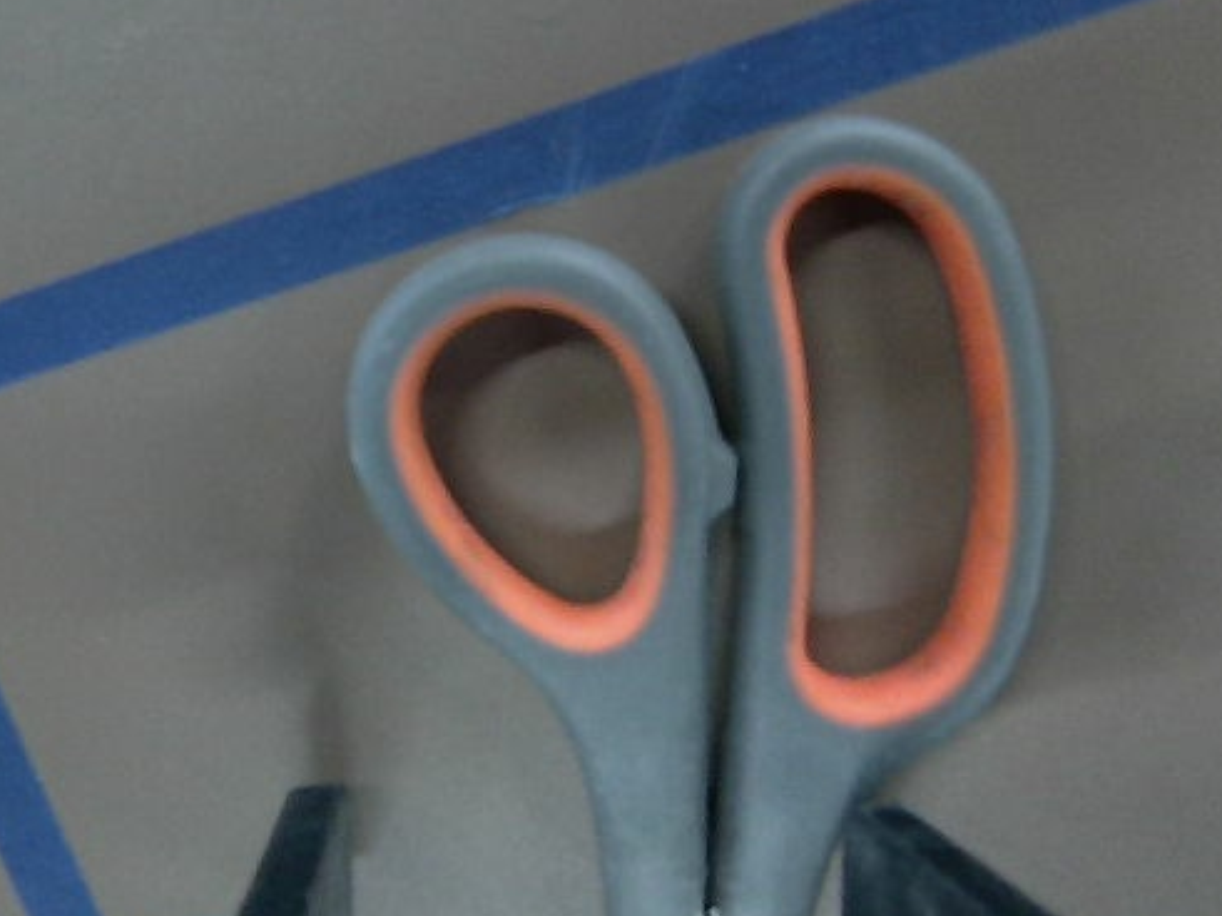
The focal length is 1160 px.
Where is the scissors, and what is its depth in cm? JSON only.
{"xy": [710, 889], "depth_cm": 15.3}
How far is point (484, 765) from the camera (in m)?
0.153
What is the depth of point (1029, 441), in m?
0.139
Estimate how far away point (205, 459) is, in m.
0.147
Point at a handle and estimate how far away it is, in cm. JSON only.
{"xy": [815, 735], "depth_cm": 14.5}
